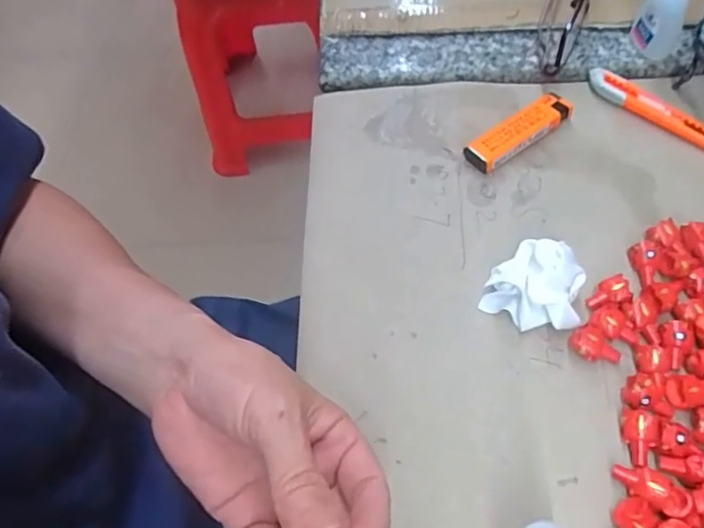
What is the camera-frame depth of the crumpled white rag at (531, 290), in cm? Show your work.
Opposite edges: (485, 283), (583, 283)
Real size across the view ≈ 5.5 cm
Size in pixels = 583 − 485 = 98 px
Focal length ≈ 570 px
Distance = focal length × real size / size in pixels = 570 × 5.5 / 98 = 32.0 cm
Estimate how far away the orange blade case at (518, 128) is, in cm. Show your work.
Opposite edges: (470, 163), (565, 99)
Real size across the view ≈ 7.8 cm
Size in pixels = √((565 − 470)² + (163 − 99)²) = 115 px
Distance = focal length × real size / size in pixels = 570 × 7.8 / 115 = 38.7 cm
